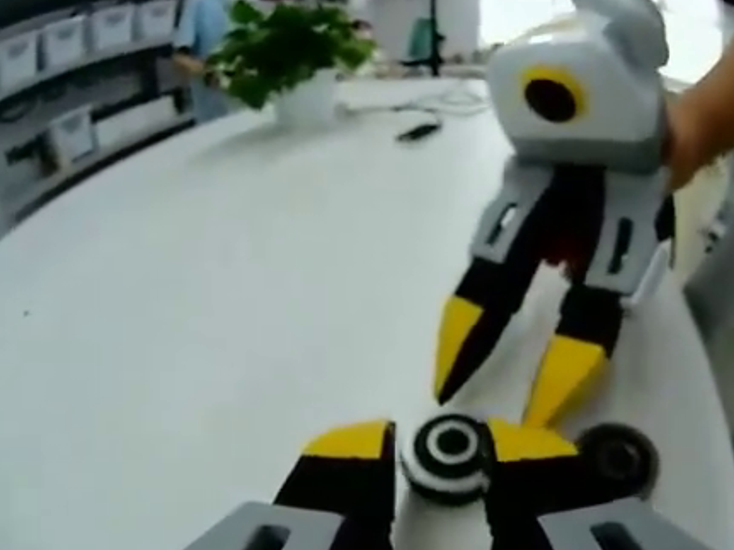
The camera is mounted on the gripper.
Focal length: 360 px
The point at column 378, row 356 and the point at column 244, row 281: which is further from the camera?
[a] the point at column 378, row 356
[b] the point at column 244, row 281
b
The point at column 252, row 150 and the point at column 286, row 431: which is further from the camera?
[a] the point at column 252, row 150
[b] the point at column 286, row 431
a
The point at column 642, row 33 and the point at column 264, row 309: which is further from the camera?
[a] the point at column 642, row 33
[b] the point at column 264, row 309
b
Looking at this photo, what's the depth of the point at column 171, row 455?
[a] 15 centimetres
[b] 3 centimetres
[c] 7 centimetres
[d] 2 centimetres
a
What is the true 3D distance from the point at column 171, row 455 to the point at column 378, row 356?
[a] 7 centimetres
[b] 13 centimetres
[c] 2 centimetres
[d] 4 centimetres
b
